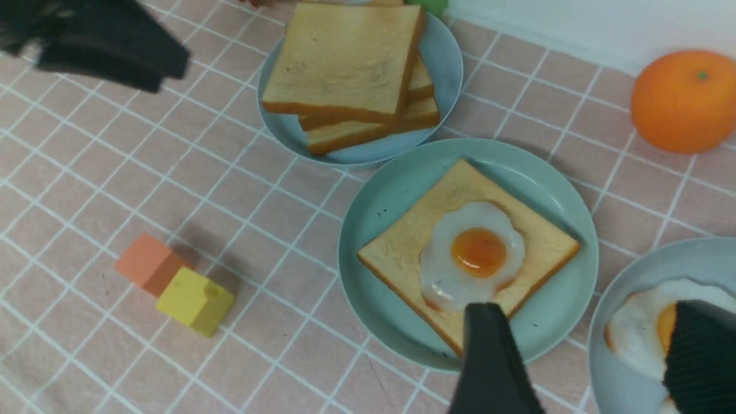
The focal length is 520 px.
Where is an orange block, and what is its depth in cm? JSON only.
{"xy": [149, 263], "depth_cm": 40.2}
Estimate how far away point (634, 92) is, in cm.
40.3
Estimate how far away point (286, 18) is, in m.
0.562
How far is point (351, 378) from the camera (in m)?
0.372
